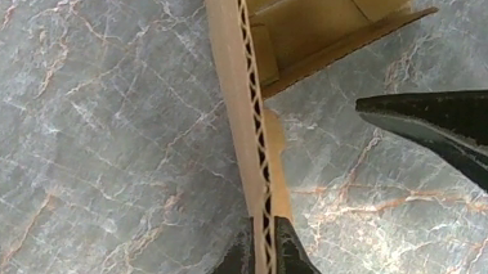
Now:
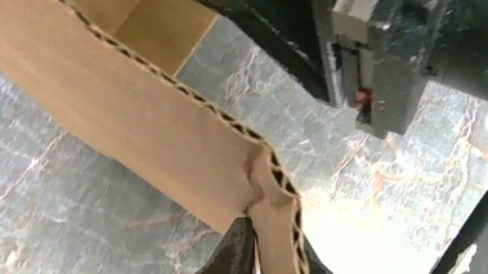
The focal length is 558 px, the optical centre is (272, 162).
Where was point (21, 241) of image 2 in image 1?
[181, 187]
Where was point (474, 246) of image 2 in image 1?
out of view
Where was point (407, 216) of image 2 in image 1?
out of view
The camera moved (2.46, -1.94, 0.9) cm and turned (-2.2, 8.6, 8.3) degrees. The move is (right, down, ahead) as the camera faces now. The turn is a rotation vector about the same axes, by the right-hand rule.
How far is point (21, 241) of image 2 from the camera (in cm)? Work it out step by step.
Match in image 1: (181, 187)
Lens distortion: small
Without the rotation = (181, 187) rotated by (2.2, -8.6, -8.3) degrees = (96, 186)
Disparity in x = 96 − 21 = 75 px
Pixels from centre = 96 − 272 = -176 px
Depth = (focal length × move right − pixels from centre × move ahead) / disparity = (558 × 2.46 − (-176) × 0.9) / 75 = (1372.68 − (-158.4)) / 75 = 1531.08 / 75 = 20.4 cm
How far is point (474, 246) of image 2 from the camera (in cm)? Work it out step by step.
Match in image 1: out of view, so can't triangulate
Estimated depth ≈ 25.8 cm
